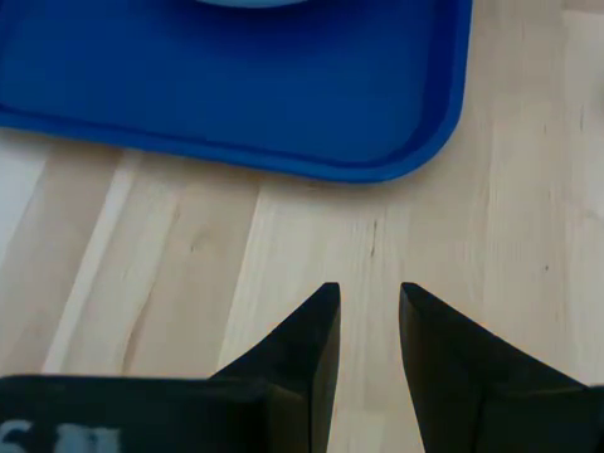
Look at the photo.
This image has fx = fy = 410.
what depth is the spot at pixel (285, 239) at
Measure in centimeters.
approx. 24.3 centimetres
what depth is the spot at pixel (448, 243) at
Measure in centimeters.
approx. 23.6 centimetres
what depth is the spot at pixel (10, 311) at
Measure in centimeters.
approx. 24.1 centimetres
